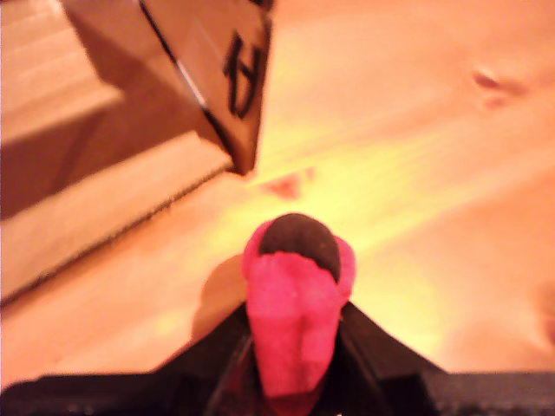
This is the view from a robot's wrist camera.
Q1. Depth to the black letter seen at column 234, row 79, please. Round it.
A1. The camera is 14 centimetres from the black letter seen at column 234, row 79.

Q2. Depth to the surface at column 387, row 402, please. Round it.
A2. The camera is 7 centimetres from the surface at column 387, row 402.

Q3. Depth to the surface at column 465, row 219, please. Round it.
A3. The camera is 19 centimetres from the surface at column 465, row 219.

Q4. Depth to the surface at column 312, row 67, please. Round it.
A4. The camera is 22 centimetres from the surface at column 312, row 67.

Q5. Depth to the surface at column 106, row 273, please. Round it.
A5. The camera is 15 centimetres from the surface at column 106, row 273.

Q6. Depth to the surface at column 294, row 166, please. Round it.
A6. The camera is 19 centimetres from the surface at column 294, row 166.

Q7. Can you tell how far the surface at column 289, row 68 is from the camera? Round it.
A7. Looks like 22 centimetres.

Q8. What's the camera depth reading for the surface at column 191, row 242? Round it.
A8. The depth is 16 centimetres.

